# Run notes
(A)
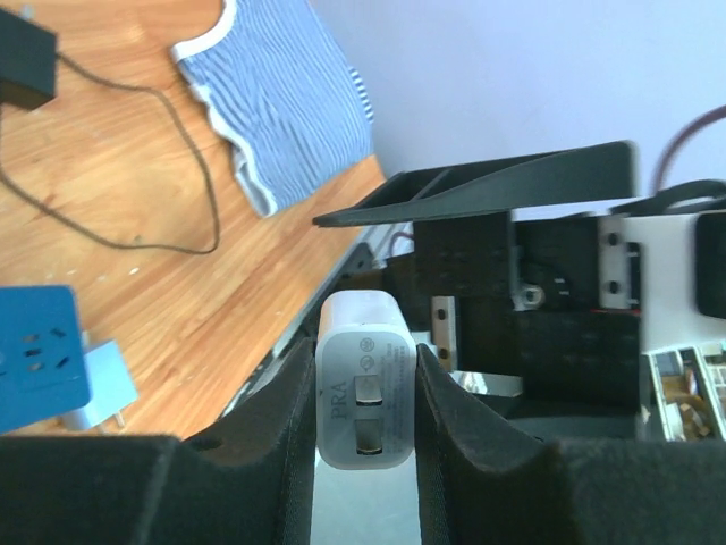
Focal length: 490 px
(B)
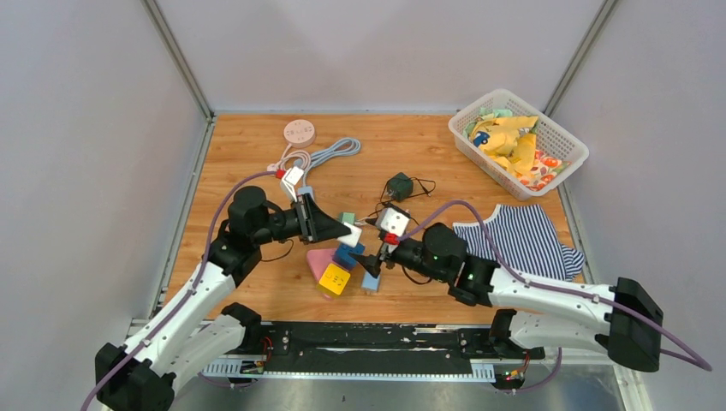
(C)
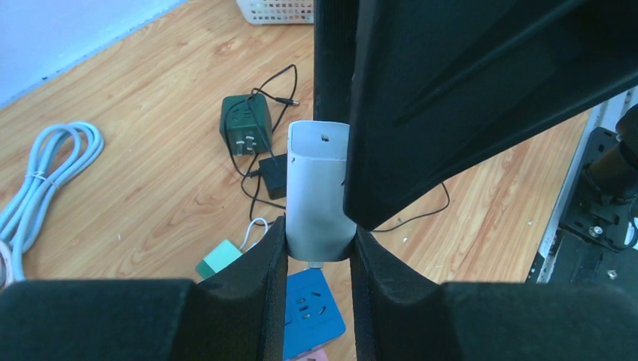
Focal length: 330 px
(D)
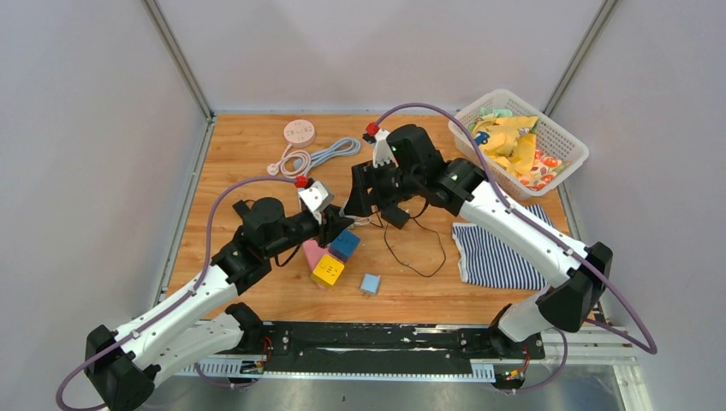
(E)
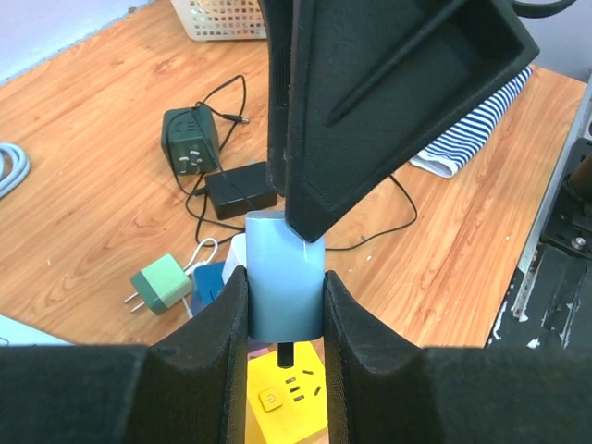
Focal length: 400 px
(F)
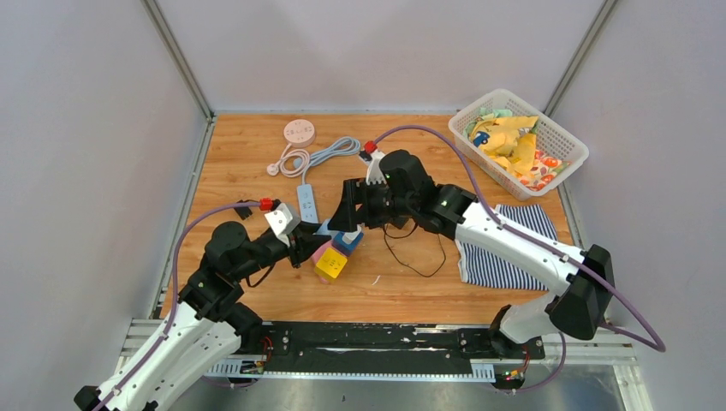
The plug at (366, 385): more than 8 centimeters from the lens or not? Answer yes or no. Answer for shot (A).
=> Yes
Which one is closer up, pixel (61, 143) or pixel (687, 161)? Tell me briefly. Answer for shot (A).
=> Going with pixel (61, 143).
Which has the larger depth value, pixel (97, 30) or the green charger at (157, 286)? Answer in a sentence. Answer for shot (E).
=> I'd go with pixel (97, 30).
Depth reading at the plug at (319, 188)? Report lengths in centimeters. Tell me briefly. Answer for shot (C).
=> 10.5 centimeters or so.
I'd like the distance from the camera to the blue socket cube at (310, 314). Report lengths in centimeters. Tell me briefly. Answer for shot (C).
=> Roughly 25.9 centimeters from the viewpoint.
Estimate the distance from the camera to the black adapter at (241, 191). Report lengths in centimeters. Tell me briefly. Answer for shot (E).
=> 43.5 centimeters.
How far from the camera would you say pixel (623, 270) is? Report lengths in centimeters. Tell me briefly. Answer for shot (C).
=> 37.5 centimeters.
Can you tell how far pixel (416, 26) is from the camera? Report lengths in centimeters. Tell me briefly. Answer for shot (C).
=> 6.5 centimeters or so.
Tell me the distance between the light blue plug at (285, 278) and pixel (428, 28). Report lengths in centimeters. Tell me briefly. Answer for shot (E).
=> About 8.0 centimeters, straight-line.
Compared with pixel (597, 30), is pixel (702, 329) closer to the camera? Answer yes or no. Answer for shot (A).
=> Yes
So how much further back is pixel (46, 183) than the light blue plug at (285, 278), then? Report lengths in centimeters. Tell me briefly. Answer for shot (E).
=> By about 34.2 centimeters.
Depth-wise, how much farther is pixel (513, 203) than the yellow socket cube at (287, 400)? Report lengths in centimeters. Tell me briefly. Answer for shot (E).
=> 22.5 centimeters.
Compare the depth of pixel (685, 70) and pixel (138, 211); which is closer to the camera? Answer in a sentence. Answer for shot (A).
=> That's pixel (138, 211).
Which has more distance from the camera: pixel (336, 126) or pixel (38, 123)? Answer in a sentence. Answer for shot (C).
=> Pixel (38, 123) is the more distant one.
